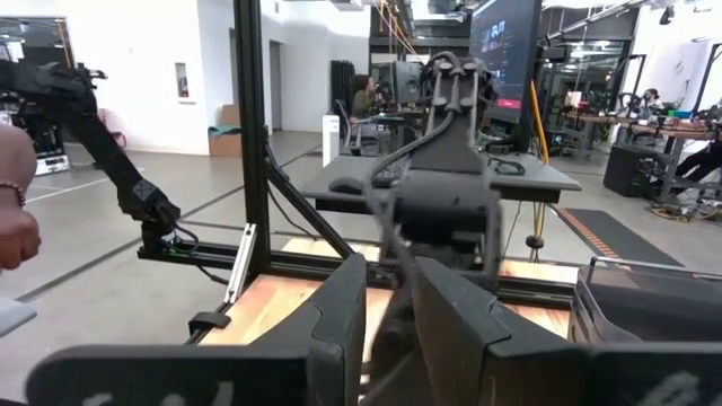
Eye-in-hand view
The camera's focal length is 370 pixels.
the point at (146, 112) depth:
191 inches
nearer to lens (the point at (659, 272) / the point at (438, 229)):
the point at (438, 229)
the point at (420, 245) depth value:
10 inches
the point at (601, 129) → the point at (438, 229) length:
230 inches
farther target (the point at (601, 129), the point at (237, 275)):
the point at (601, 129)
